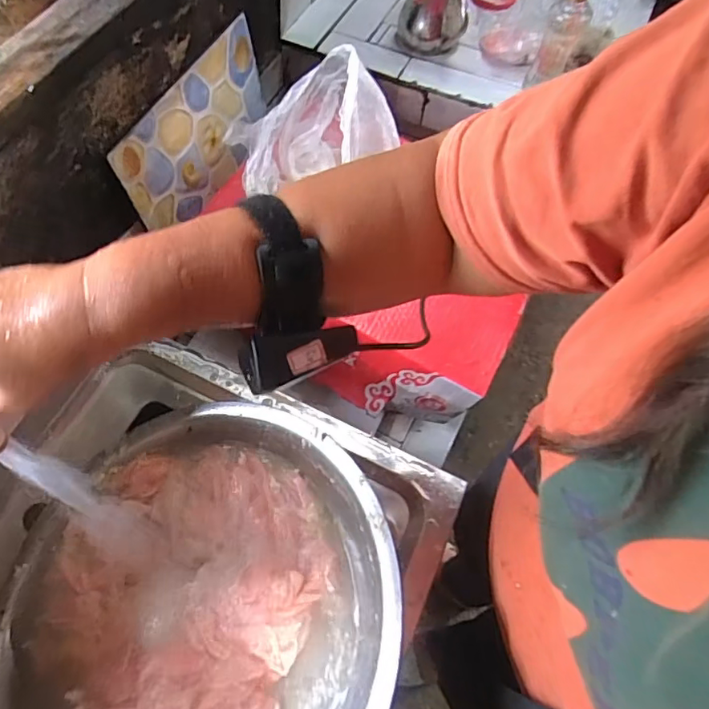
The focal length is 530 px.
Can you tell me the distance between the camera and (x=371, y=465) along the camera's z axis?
2.026 feet

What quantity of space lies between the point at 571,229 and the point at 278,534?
1.432 feet

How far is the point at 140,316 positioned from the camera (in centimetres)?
26.6

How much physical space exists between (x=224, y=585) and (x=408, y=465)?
0.236 metres

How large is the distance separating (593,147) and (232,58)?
596mm

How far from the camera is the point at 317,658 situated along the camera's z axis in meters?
0.524

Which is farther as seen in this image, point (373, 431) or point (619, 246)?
point (373, 431)

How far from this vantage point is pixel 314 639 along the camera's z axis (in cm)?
53.3

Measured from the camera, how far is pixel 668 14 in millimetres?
234

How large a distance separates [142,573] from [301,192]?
1.459ft

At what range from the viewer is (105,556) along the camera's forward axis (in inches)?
21.30

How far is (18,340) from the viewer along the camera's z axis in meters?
0.253

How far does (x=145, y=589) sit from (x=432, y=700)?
2.883 feet

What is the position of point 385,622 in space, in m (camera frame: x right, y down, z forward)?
(0.022, 0.215, 0.438)

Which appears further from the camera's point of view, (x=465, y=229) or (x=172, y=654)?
(x=172, y=654)

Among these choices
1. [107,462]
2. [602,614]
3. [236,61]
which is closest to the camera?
[602,614]

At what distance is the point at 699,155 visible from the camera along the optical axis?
20.9 cm

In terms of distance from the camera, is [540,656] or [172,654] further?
[172,654]

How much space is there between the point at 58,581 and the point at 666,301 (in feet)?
1.906

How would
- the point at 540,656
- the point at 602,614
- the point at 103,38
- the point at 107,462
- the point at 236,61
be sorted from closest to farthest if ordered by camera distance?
the point at 602,614 → the point at 540,656 → the point at 103,38 → the point at 107,462 → the point at 236,61

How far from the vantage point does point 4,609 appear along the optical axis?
505mm

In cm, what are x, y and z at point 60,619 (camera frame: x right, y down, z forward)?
(-29.7, 26.6, 51.1)

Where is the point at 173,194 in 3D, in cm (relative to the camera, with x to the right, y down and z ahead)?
(-23.5, -20.6, 65.5)
